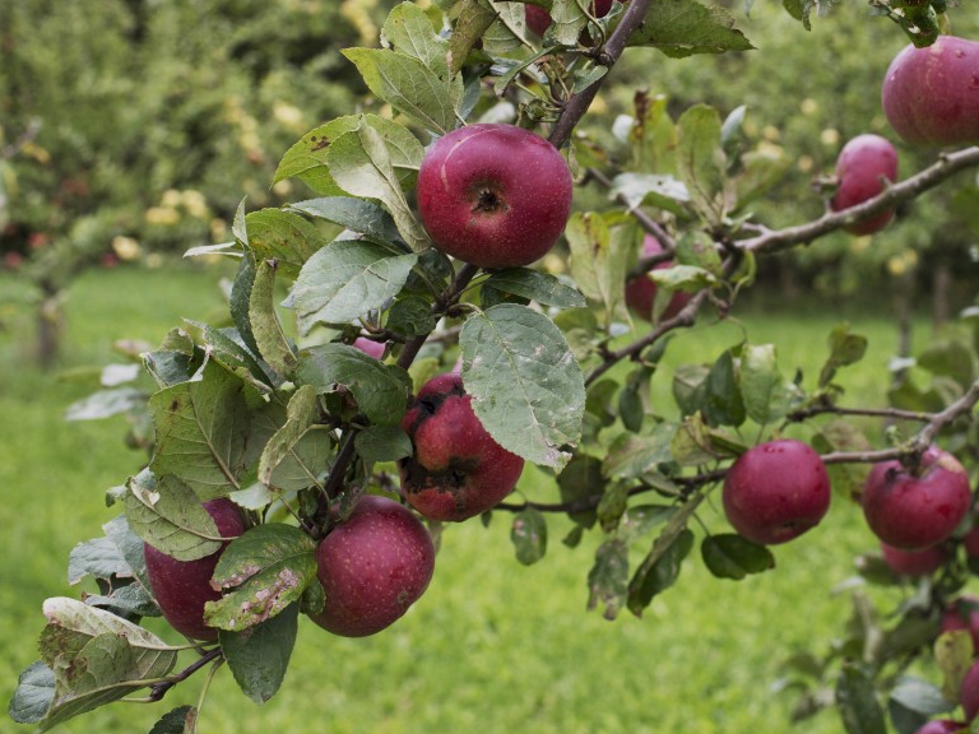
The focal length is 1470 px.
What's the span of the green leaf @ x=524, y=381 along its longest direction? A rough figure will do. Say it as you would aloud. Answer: sixty-seven millimetres
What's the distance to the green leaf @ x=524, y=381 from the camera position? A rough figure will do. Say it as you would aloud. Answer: five hundred seventy-four millimetres
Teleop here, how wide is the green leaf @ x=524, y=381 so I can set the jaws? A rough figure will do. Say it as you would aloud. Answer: forty-four millimetres
